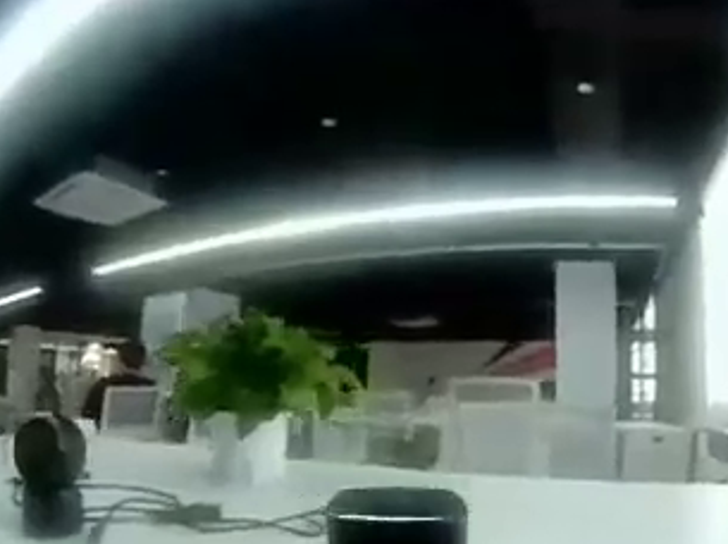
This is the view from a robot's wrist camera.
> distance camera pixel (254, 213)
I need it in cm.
Roughly 417.7 cm from the viewpoint.
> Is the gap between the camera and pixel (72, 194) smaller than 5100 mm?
Yes
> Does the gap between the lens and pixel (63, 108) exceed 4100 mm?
No
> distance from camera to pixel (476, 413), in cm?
Around 147.0 cm.
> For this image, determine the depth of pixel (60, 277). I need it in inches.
The depth is 179.9 in.
